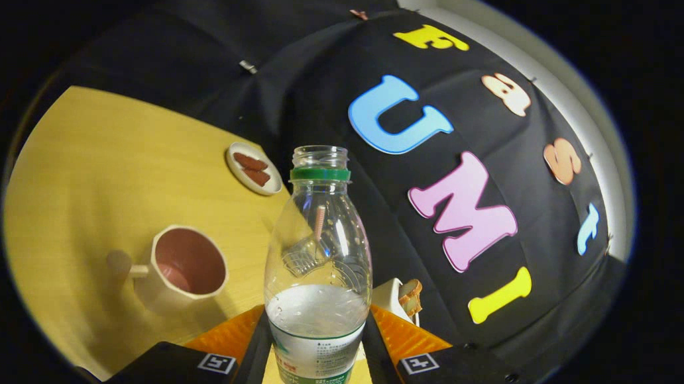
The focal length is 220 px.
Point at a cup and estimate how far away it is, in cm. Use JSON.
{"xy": [177, 290], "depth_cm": 13.2}
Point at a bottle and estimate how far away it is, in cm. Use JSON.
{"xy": [318, 272], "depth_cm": 10.0}
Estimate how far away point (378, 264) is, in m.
0.685
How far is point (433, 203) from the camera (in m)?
0.618
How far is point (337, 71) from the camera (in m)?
0.712
